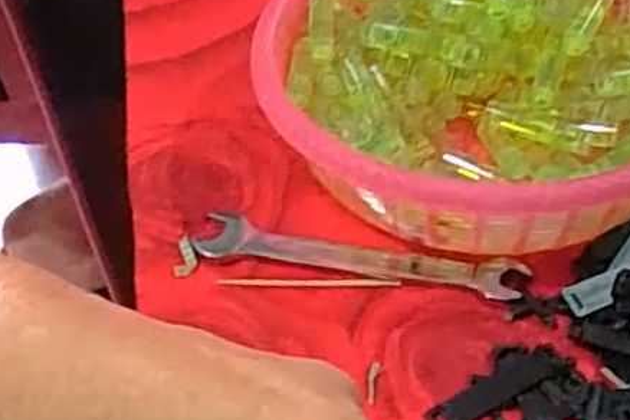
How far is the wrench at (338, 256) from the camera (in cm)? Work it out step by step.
Edge pixels: (189, 239), (519, 286)
True size across the line of sight ≈ 11.9 cm
Apparent size = sqrt((519 - 189)^2 + (286 - 239)^2) = 333 px
Focal length ≈ 910 px
Distance = focal length * true size / apparent size = 910 * 11.9 / 333 = 32.5 cm
